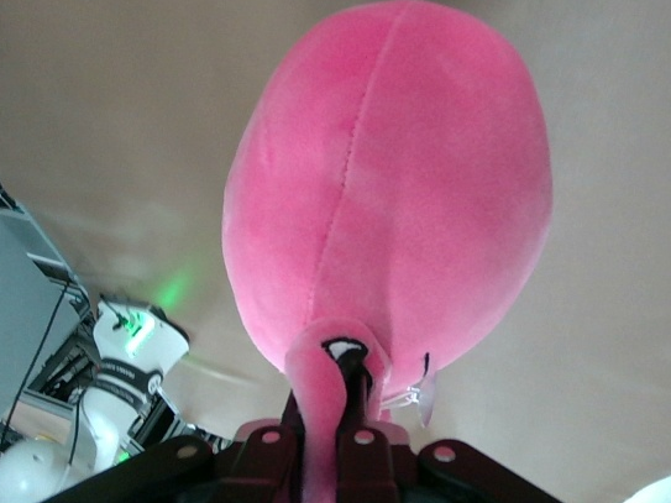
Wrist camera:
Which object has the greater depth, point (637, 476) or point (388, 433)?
point (637, 476)
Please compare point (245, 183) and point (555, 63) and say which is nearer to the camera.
point (245, 183)
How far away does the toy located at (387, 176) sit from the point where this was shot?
14.7 centimeters
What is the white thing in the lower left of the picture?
It looks like part of a white robot arm, with dark bands and a glowing green light.
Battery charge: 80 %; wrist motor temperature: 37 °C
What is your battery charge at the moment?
My battery charge is 80 %.
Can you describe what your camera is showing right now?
A big, rounded pink plush object with a visible seam fills the middle of the view, just beyond my dark gripper fingers. Behind it is a plain beige-grey surface, with a white robot arm and some equipment at the left. A green glow shows on the surface near that arm.
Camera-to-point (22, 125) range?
70.8 centimeters
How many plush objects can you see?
Just one.
